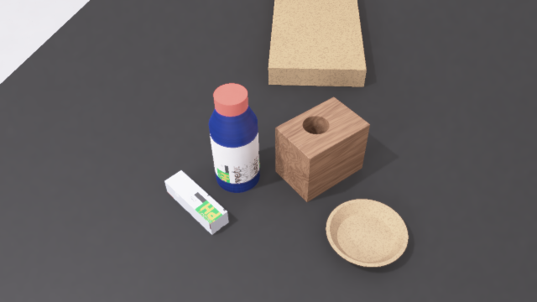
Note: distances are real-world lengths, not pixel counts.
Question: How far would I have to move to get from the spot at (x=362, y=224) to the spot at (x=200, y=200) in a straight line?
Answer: about 15.6 centimetres

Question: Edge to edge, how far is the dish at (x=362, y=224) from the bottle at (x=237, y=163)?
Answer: about 8.5 centimetres

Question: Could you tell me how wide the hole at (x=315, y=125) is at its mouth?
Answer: about 2.6 centimetres

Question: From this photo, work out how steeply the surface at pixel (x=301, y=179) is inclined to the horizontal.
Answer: about 90°

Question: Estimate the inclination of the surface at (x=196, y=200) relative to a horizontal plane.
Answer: about 0°

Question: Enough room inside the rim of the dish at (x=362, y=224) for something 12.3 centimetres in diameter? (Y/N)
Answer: N

